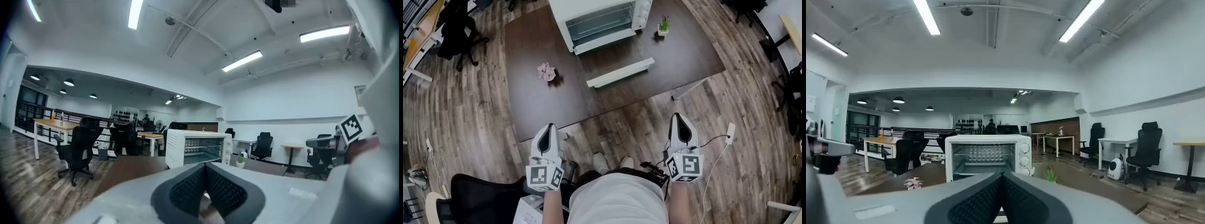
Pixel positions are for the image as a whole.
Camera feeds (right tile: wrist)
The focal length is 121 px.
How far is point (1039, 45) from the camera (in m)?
3.24
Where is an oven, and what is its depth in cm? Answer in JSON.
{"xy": [985, 154], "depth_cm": 78.2}
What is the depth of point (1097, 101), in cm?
281.3
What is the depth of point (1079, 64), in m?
3.34
